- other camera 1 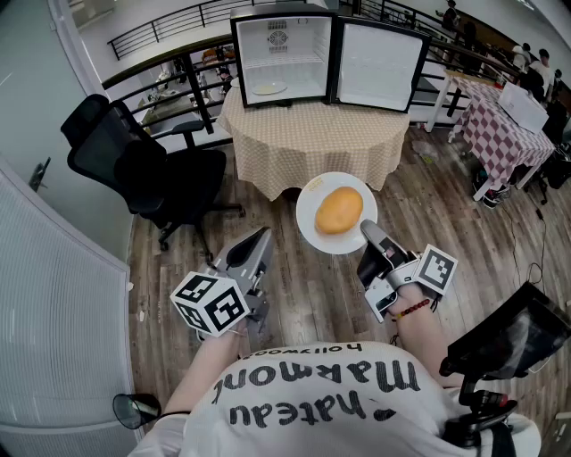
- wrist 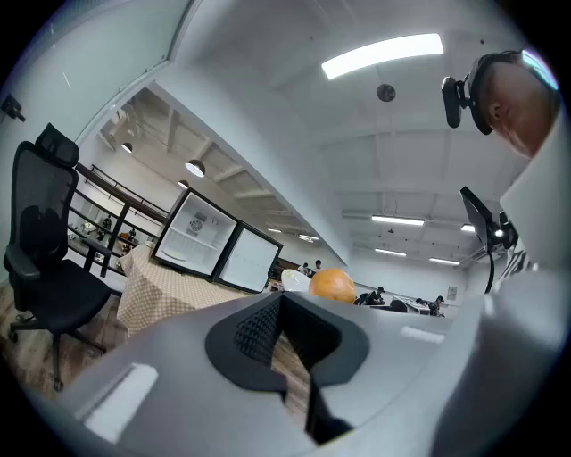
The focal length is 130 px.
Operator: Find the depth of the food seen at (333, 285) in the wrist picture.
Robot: 0.18 metres.
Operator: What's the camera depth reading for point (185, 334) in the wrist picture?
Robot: 0.04 metres.
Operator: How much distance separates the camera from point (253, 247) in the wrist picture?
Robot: 0.96 metres.
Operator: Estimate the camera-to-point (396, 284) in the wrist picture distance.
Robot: 4.30 metres.
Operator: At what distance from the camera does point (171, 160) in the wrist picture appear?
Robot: 3.31 metres.
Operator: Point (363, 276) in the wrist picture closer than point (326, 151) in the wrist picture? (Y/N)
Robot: N.
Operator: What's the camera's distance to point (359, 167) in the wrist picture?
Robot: 2.48 metres.
